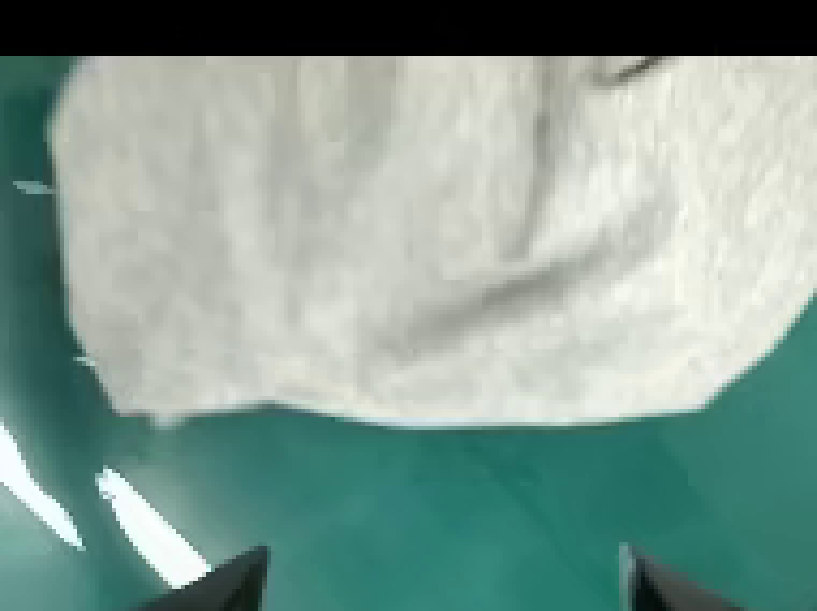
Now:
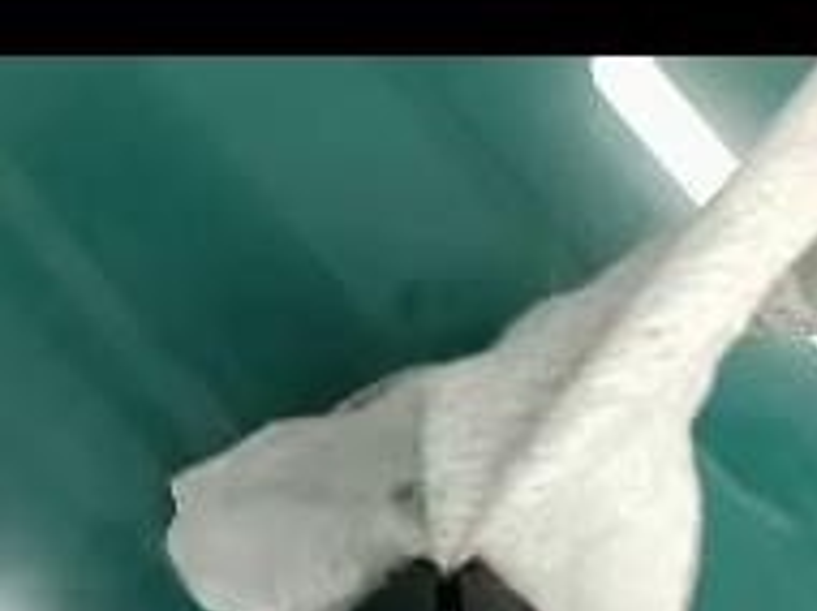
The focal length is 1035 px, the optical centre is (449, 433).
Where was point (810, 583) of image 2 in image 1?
out of view
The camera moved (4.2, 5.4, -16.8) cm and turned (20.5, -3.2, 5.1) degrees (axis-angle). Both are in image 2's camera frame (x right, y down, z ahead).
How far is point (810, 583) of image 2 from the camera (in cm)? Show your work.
Match in image 1: out of view, so can't triangulate
Depth by eye ≈ 59.4 cm
